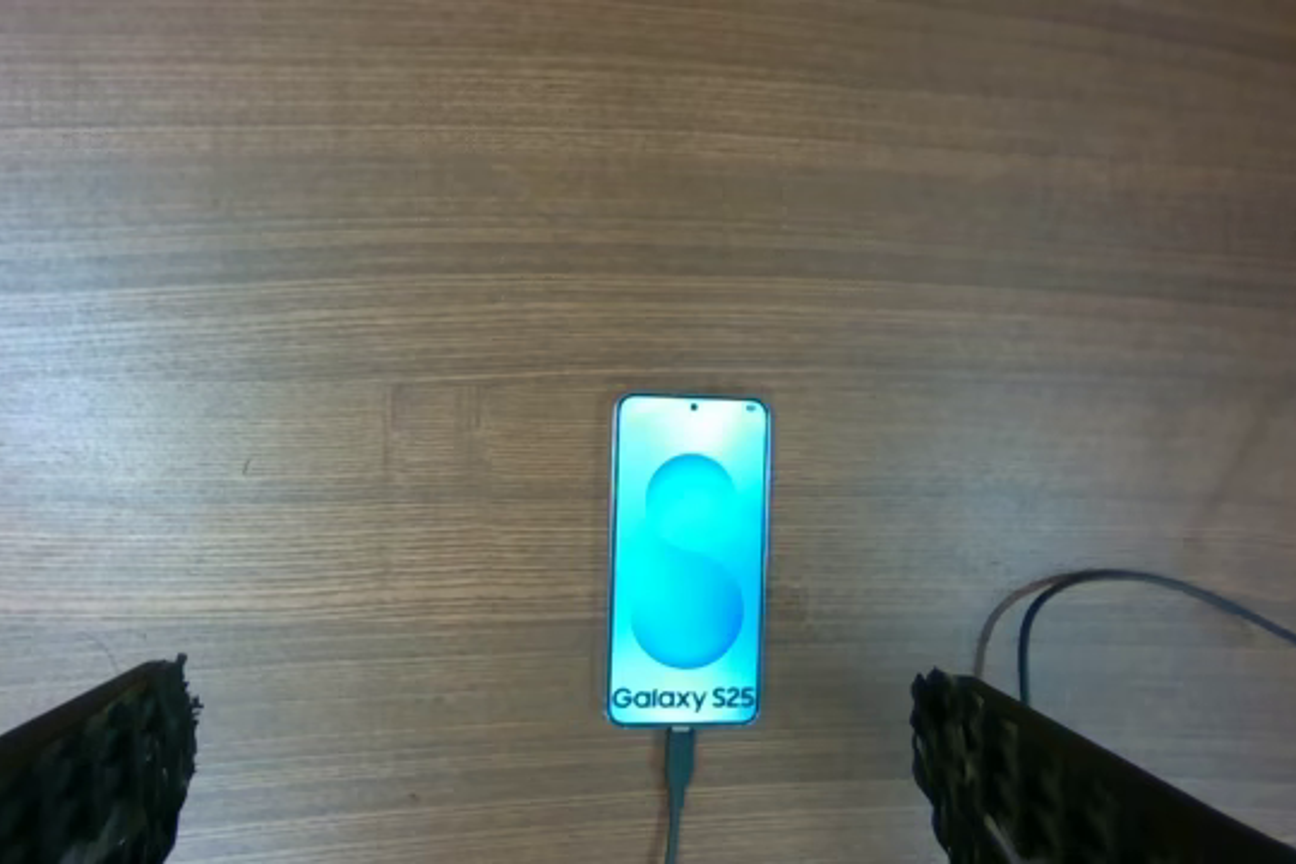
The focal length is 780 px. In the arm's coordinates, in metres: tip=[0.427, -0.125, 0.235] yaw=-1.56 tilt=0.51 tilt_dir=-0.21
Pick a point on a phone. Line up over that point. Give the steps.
Phone: at (690, 558)
Where the gripper would land: (497, 532)
Gap right in the picture ≈ 0.085 m
Gap up in the picture ≈ -0.011 m
Picture right, in the arm's axes = (cos(yaw), sin(yaw)) = (cos(-1.56), sin(-1.56)) = (0.011, -1.000)
Picture up, in the arm's axes = (-sin(yaw), cos(yaw)) = (1.000, 0.011)
Move = gap right · picture right + gap up · picture up = 0.085 · (0.011, -1.000) + (-0.011) · (1.000, 0.011) = (-0.010, -0.085) m
Target = tip + move = (0.427, -0.125) + (-0.010, -0.085) = (0.417, -0.210) m
Length of the move = √((-0.010)² + (-0.085)²) = 0.086 m
Lined up already (within 0.02 m)? 0.086 ≥ 0.02, so no
